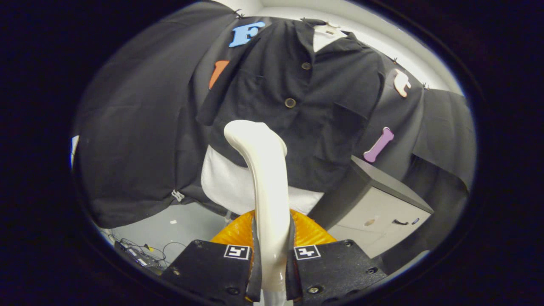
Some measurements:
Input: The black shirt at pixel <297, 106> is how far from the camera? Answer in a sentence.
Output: From the lens, the black shirt at pixel <297, 106> is about 27.8 cm away.
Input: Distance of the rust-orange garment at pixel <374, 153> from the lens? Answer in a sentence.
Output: This image doesn't seem to have a rust-orange garment in it.
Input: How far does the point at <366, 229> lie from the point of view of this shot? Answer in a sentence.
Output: Measured from the camera, the point at <366, 229> is 27.3 cm away.
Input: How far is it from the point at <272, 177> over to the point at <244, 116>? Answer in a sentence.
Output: A straight line from the point at <272, 177> to the point at <244, 116> would be 23.2 cm long.
